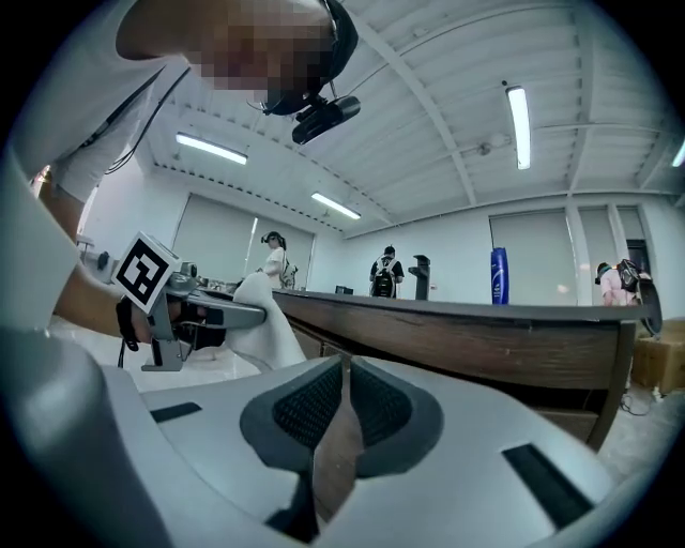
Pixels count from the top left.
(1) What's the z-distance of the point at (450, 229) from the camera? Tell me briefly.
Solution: The point at (450, 229) sits 10.2 feet from the camera.
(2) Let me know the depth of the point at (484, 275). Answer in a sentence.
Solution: The point at (484, 275) has a depth from the camera of 8.3 feet.
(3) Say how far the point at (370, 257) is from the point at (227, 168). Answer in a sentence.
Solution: In the real scene, the point at (370, 257) and the point at (227, 168) are separated by 13.5 feet, point to point.
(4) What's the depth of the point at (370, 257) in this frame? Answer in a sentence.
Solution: The distance between the lens and the point at (370, 257) is 15.0 feet.
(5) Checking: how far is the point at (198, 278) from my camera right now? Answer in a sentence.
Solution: The point at (198, 278) lies at roughly 9.5 feet from the camera.
